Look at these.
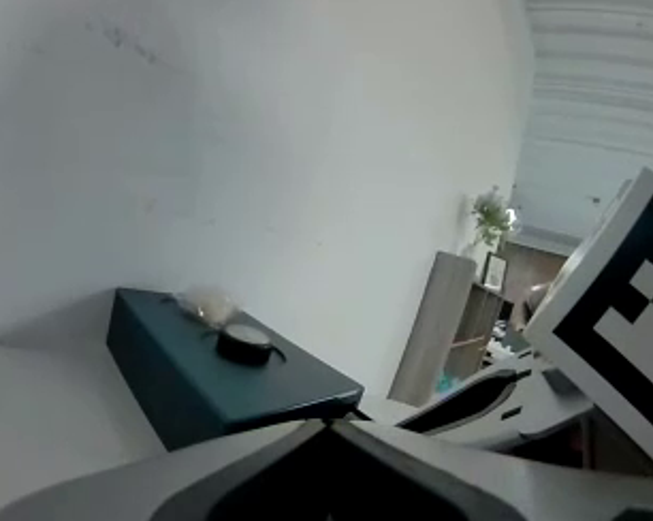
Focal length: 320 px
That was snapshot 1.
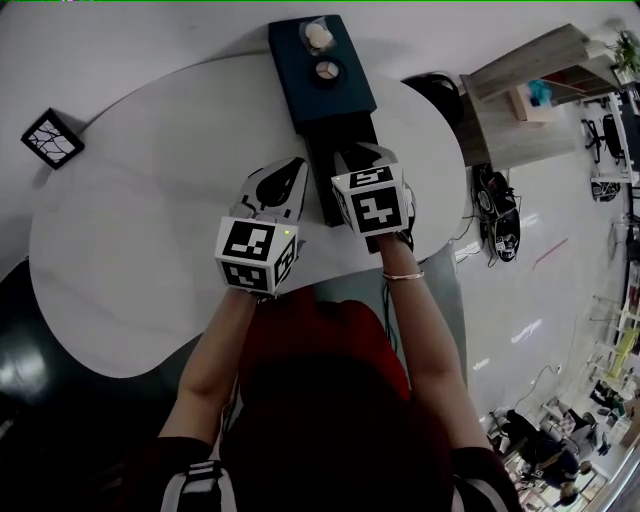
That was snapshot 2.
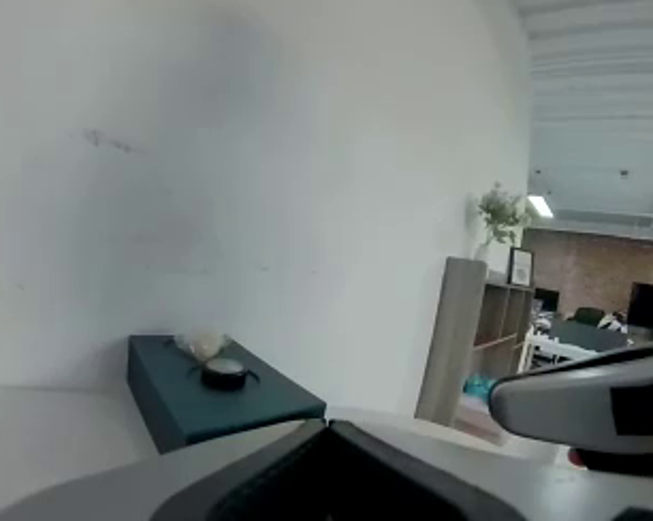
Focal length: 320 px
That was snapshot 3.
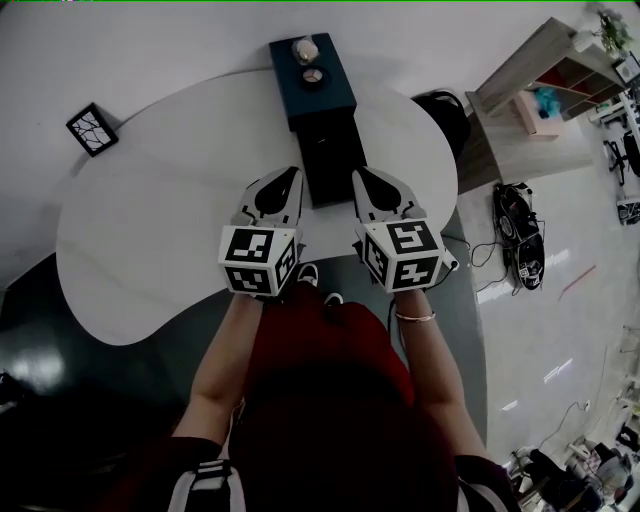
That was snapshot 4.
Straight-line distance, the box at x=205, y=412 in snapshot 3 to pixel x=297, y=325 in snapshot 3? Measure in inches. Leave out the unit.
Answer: 13.3
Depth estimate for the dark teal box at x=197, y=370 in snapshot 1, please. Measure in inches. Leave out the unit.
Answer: 8.1
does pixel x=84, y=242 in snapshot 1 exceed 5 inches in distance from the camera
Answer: yes
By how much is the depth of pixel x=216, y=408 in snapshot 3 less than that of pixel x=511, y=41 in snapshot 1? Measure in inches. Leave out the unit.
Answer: 34.7
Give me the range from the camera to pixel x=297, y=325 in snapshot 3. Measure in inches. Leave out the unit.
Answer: 22.9
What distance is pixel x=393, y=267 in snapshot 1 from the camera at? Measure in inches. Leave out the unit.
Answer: 30.3
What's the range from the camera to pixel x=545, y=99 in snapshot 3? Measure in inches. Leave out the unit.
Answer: 82.0
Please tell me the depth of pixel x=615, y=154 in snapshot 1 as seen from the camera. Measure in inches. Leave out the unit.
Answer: 83.7
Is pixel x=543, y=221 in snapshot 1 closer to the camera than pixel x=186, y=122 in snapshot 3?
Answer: no
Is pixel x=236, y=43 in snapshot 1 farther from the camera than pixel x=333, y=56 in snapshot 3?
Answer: no
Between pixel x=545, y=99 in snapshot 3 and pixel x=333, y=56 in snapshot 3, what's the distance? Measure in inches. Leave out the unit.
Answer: 95.8
